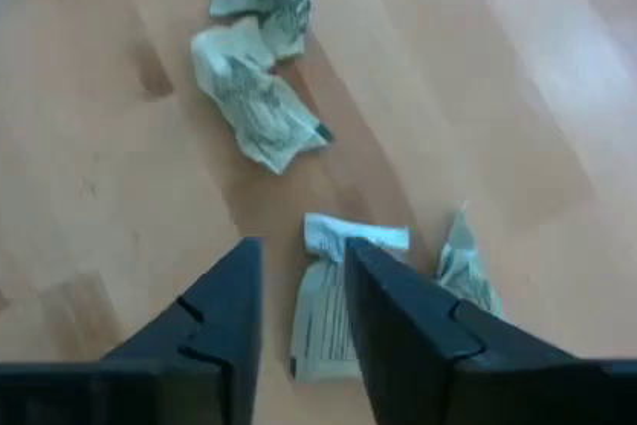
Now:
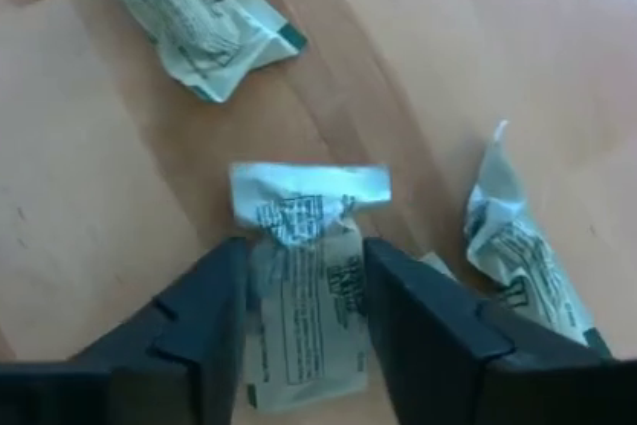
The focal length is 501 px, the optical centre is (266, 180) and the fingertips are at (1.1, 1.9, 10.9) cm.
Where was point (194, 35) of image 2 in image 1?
[261, 128]
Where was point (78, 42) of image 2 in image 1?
[182, 127]
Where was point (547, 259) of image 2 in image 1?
[491, 295]
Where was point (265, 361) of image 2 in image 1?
[307, 341]
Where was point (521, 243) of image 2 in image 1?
[475, 282]
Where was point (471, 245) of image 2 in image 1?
[441, 280]
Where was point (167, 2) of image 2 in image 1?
[247, 106]
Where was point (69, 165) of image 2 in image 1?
[171, 209]
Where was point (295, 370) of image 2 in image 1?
[327, 350]
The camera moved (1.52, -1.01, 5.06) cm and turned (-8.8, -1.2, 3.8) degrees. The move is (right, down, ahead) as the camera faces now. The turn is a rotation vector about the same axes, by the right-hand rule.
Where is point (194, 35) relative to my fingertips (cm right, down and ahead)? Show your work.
Match in image 1: (261, 128)
Lens distortion: small
Without the rotation = (261, 128) rotated by (8.8, 1.2, -3.8) degrees = (265, 48)
Shift in x = 265 − 194 = 71 px
Pixels from centre = 265 − 266 = -1 px
Depth = (focal length × move right − pixels from centre × move ahead) / shift = (501 × 1.52 − (-1) × 5.06) / 71 = (761.52 − (-5.06)) / 71 = 766.58 / 71 = 10.8 cm
Right of the camera = (x − centre x) × depth / focal length = (194 − 266) × 10.8 / 501 = -1.6 cm
Down from the camera = (y − centre y) × depth / focal length = (35 − 180) × 10.8 / 501 = -3.1 cm
From the fingertips = (right, down, depth) − fingertips = (-1.6, -3.1, 10.8) − (1.1, 1.9, 10.9) = (-2.7, -5.0, -0.1) cm
If I closed now, would that point be between the fingertips? no
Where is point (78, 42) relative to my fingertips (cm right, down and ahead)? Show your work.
Match in image 1: (182, 127)
Lens distortion: small
Without the rotation = (182, 127) rotated by (8.8, 1.2, -3.8) degrees = (185, 53)
Shift in x = 185 − 78 = 107 px
Pixels from centre = 185 − 266 = -81 px
Depth = (focal length × move right − pixels from centre × move ahead) / shift = (501 × 1.52 − (-81) × 5.06) / 107 = (761.52 − (-409.86)) / 107 = 1171.38 / 107 = 10.9 cm
Right of the camera = (x − centre x) × depth / focal length = (78 − 266) × 10.9 / 501 = -4.1 cm
Down from the camera = (y − centre y) × depth / focal length = (42 − 180) × 10.9 / 501 = -3.0 cm
From the fingertips = (right, down, depth) − fingertips = (-4.1, -3.0, 10.9) − (1.1, 1.9, 10.9) = (-5.2, -4.9, 0.0) cm
If I closed now, would that point be between the fingertips? no
